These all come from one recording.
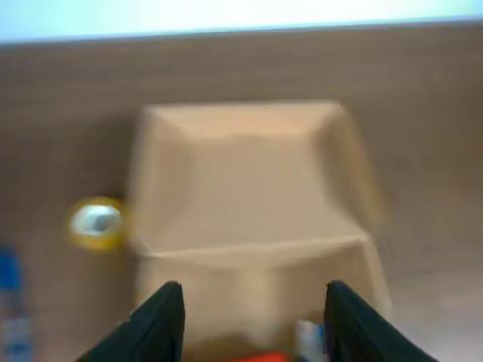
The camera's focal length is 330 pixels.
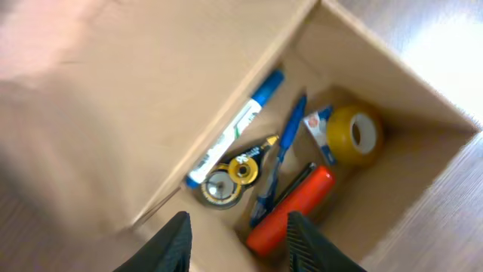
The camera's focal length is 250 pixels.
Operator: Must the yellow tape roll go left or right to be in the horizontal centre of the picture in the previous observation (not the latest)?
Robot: Right
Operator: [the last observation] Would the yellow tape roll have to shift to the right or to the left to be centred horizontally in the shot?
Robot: Left
